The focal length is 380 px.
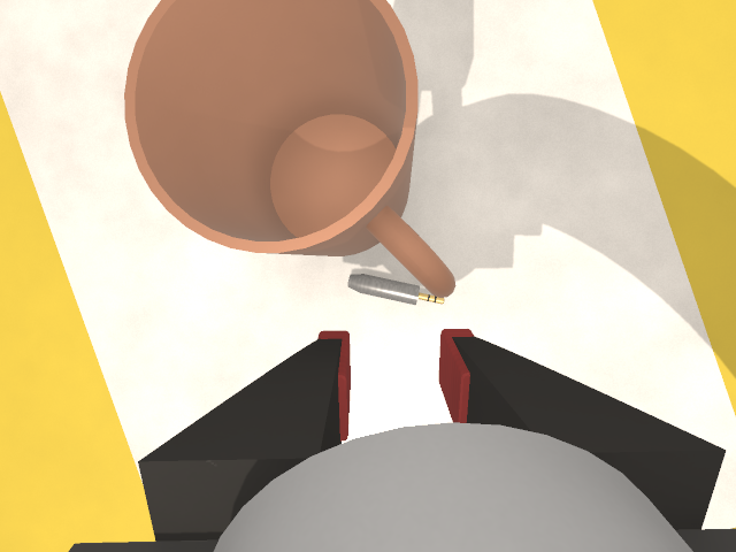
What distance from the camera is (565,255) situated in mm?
199

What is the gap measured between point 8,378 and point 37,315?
0.144 feet

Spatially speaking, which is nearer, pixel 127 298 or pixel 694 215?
pixel 694 215

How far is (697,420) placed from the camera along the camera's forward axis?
197 millimetres

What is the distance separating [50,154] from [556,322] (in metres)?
0.300

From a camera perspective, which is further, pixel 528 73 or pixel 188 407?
pixel 188 407

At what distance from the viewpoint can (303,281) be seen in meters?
0.212

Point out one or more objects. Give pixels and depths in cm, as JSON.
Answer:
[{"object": "plug", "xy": [389, 289], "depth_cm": 19.8}, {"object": "mug", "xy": [282, 127], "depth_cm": 19.3}]

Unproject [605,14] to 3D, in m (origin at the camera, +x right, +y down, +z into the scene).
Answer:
(0.120, -0.132, 0.193)

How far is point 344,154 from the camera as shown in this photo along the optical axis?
203mm

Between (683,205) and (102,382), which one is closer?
(683,205)

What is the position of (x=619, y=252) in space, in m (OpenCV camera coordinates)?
(0.129, -0.012, 0.197)

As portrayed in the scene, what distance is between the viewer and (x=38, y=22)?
0.220m

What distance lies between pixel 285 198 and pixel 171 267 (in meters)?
0.078

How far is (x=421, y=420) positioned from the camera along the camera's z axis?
21.0 cm

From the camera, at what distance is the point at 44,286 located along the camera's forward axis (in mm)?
227

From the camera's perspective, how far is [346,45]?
0.131 m

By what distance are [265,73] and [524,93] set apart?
0.132 m
